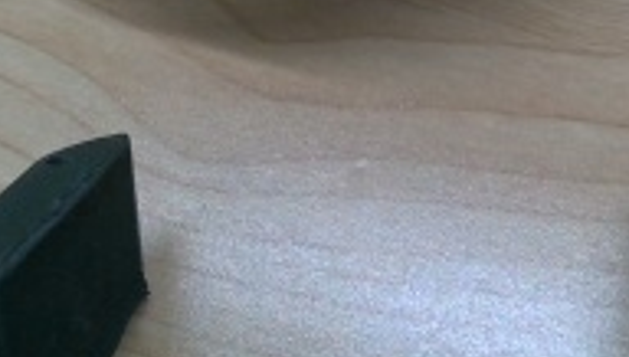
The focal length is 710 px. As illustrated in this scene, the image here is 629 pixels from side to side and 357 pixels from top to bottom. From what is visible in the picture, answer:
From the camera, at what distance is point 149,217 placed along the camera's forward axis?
11.1 centimetres

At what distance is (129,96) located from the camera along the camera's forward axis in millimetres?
120

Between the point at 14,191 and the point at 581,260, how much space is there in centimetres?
7.7

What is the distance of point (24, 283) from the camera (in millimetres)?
66

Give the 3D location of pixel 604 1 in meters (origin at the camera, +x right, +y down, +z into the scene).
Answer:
(0.052, -0.032, 0.123)

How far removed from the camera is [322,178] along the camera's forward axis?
0.112 meters

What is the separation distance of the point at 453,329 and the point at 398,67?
0.045m

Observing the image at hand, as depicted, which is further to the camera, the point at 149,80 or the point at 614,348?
the point at 149,80

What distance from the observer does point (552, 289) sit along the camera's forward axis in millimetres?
102

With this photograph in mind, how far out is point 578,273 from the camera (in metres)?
0.103

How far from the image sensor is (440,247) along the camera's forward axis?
10.6 centimetres

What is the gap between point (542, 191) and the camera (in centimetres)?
10.8

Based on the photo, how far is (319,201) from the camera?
0.361ft

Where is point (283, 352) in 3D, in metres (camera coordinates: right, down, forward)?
(-0.004, 0.024, 0.101)

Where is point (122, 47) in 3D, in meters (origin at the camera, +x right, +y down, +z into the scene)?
(-0.033, -0.023, 0.124)

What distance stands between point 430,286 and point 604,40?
54mm

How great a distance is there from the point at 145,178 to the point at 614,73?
0.079m

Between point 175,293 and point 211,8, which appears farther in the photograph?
point 211,8

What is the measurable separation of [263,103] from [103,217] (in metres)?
0.044

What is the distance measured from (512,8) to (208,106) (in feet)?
0.184
